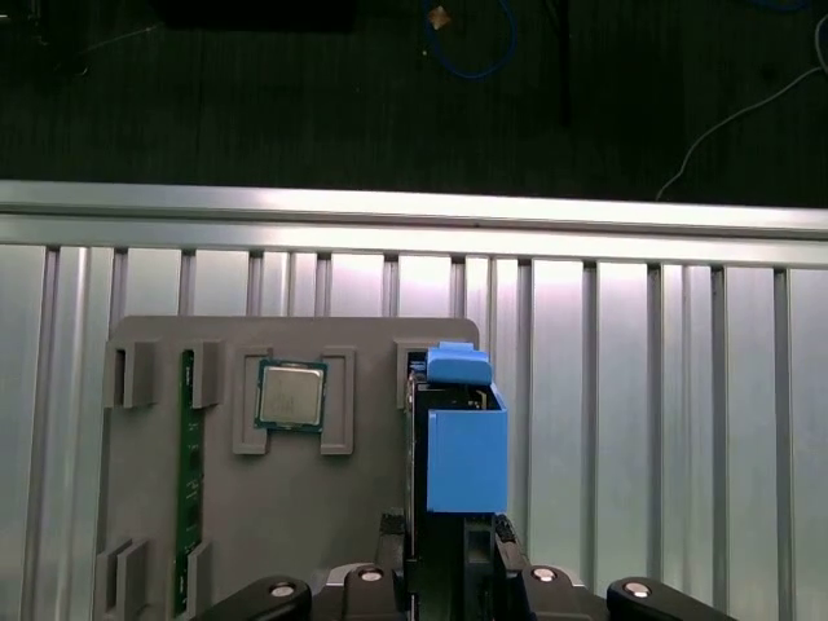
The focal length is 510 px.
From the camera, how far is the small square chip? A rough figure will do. Estimated at 11 inches.
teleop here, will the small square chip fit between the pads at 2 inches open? Yes
